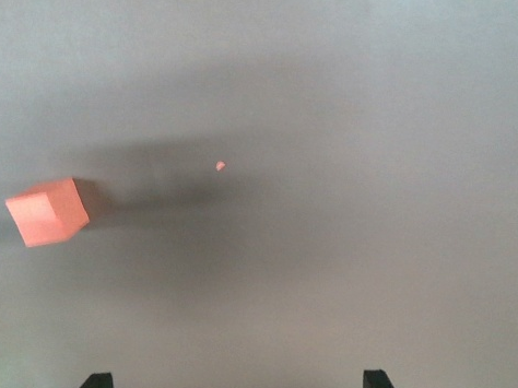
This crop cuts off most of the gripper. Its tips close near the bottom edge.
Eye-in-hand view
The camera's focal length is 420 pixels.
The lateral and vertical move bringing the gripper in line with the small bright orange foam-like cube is 0.24 meters left and 0.03 meters up.
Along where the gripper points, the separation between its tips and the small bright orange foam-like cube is 0.34 meters.
